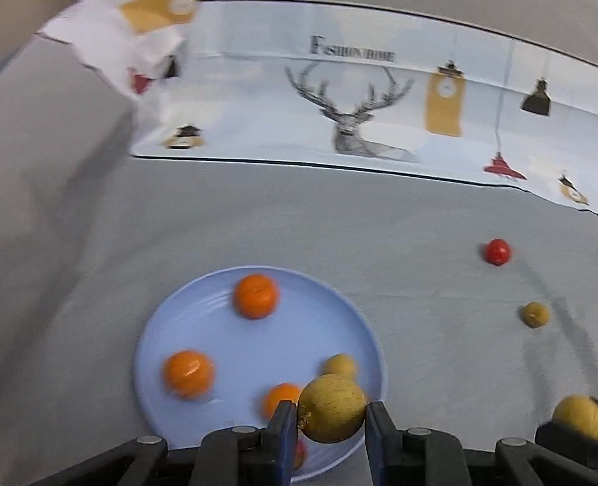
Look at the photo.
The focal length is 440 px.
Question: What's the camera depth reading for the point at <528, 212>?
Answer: 0.559 meters

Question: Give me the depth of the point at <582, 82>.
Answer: 0.600 meters

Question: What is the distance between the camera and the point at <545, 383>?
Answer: 0.360 meters

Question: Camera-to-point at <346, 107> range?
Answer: 0.650 meters

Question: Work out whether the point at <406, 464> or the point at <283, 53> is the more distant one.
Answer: the point at <283, 53>

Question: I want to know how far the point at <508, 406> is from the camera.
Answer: 0.340 meters

